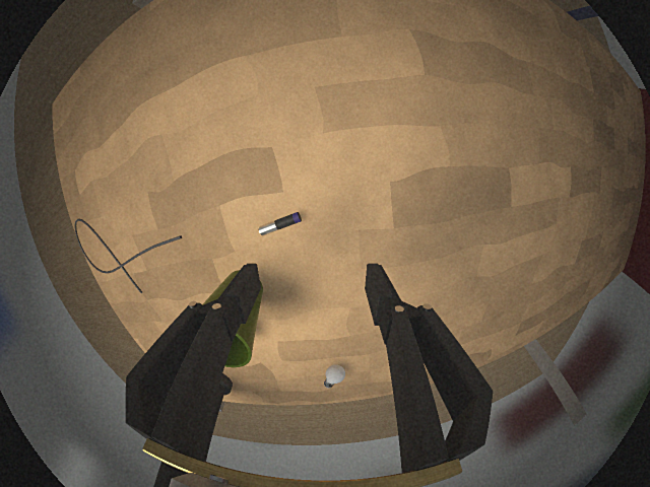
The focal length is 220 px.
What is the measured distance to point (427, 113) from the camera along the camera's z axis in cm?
17.7

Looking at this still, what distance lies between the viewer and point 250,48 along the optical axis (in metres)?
0.148

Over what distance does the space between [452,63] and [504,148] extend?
0.377 ft

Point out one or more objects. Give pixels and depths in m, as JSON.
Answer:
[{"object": "battery", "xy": [279, 223], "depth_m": 0.214}, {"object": "bulb", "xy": [334, 375], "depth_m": 0.295}]

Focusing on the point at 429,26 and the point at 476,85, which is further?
the point at 476,85

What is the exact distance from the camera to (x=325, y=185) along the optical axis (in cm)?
20.9

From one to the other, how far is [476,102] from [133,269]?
50.5cm

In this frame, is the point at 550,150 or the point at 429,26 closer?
the point at 429,26

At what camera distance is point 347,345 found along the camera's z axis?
30.2 cm

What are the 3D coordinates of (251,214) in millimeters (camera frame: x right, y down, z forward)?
(-76, -30, 220)

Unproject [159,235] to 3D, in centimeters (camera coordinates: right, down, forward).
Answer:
(-21.0, -1.0, 22.9)

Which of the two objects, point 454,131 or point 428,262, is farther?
point 428,262

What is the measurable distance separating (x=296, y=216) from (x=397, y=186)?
105 mm

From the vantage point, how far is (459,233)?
23.0cm

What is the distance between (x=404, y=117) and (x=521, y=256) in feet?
0.891

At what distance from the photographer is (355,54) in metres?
0.154

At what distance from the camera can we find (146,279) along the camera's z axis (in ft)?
0.844

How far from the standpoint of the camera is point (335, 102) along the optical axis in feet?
0.577
